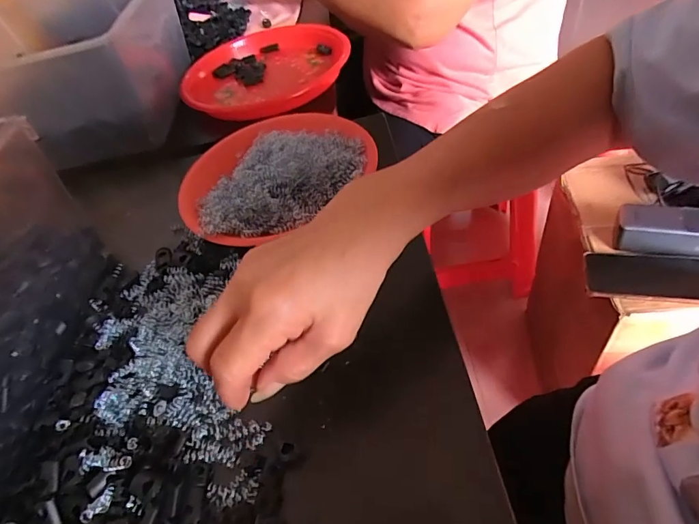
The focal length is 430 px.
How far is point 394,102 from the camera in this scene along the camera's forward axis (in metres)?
0.84

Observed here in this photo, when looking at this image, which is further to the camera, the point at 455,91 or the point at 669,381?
the point at 455,91

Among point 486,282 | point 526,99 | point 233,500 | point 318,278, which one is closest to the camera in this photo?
point 318,278

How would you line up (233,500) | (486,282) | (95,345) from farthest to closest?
(486,282), (95,345), (233,500)

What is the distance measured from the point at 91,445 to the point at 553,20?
0.87 metres

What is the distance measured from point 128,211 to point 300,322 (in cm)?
39.7

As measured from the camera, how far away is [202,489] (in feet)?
0.84

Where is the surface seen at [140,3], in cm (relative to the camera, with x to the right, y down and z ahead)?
(-32.4, -40.2, 66.5)

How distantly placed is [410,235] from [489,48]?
2.035 feet

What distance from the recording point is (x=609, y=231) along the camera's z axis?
664 mm

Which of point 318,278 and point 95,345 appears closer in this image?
point 318,278

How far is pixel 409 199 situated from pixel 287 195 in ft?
0.56

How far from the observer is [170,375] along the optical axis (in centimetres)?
31.0

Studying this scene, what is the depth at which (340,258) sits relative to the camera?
22.8 centimetres

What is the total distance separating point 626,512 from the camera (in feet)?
0.91

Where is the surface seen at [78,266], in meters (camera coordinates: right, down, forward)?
(-0.245, 0.004, 0.387)

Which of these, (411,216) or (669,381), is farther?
(669,381)

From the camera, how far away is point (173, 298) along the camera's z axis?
362 millimetres

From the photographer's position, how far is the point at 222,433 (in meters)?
0.28

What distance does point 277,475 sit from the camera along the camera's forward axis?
0.828 feet

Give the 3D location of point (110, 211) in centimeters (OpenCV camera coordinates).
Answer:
(-28.6, -6.0, 51.1)

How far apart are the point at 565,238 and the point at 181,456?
2.246ft

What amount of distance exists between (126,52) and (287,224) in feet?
1.49
